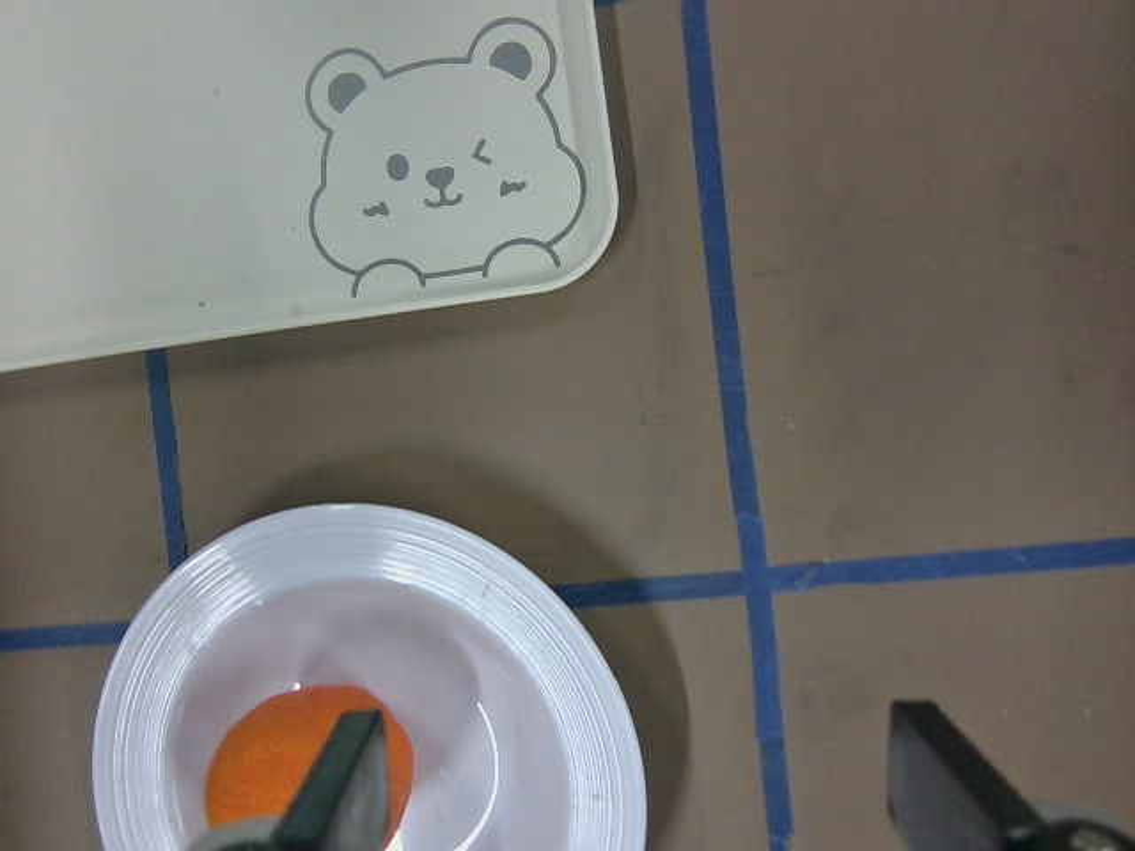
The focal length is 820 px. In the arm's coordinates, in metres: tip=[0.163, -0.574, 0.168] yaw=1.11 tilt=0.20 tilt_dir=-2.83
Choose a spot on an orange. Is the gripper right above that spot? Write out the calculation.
Orange: pixel (261, 763)
Spot straight below the gripper: (663, 581)
Error right in the image ≈ -0.138 m
Error up in the image ≈ -0.052 m
Image right, in the arm's axes = (cos(yaw), sin(yaw)) = (cos(1.11), sin(1.11)) = (0.445, 0.896)
Image up, in the arm's axes = (-sin(yaw), cos(yaw)) = (-0.896, 0.445)
Move = error right · image right + error up · image up = -0.138 · (0.445, 0.896) + (-0.052) · (-0.896, 0.445) = (-0.015, -0.147) m
Goal = tip + move = (0.163, -0.574) + (-0.015, -0.147) = (0.148, -0.721) m
Distance to move = √((-0.015)² + (-0.147)²) = 0.148 m
Lined up (within 0.02 m)? 0.148 ≥ 0.02, so no
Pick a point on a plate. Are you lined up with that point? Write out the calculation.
Plate: pixel (387, 601)
Spot straight below the gripper: (663, 581)
Error right in the image ≈ -0.109 m
Error up in the image ≈ -0.004 m
Image right, in the arm's axes = (cos(yaw), sin(yaw)) = (cos(1.11), sin(1.11)) = (0.445, 0.896)
Image up, in the arm's axes = (-sin(yaw), cos(yaw)) = (-0.896, 0.445)
Move = error right · image right + error up · image up = -0.109 · (0.445, 0.896) + (-0.004) · (-0.896, 0.445) = (-0.045, -0.099) m
Goal = tip + move = (0.163, -0.574) + (-0.045, -0.099) = (0.118, -0.673) m
Distance to move = √((-0.045)² + (-0.099)²) = 0.109 m
Lined up (within 0.02 m)? 0.109 ≥ 0.02, so no
